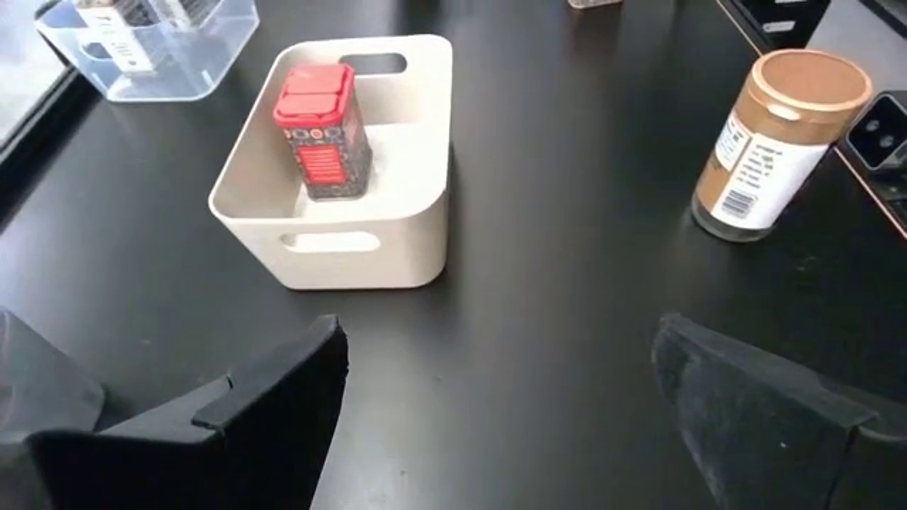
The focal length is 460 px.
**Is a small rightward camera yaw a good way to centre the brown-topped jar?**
yes

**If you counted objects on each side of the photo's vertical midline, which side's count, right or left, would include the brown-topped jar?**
right

